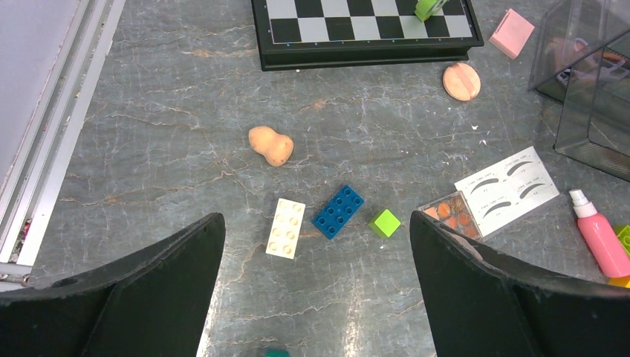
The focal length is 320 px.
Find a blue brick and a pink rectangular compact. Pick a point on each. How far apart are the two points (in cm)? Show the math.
Blue brick: pixel (331, 219), depth ~ 38.5 cm
Pink rectangular compact: pixel (515, 29), depth ~ 51.0 cm
Offset in the image plane ~ 41.6 cm
Depth offset = 51.0 - 38.5 = 12.5 cm
Total distance = sqrt(offset in the image plane**2 + depth offset**2) = sqrt(41.6**2 + 12.5**2) = 43.4 cm
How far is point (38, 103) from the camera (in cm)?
36.1
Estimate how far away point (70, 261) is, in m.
0.33
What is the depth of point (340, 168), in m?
0.41
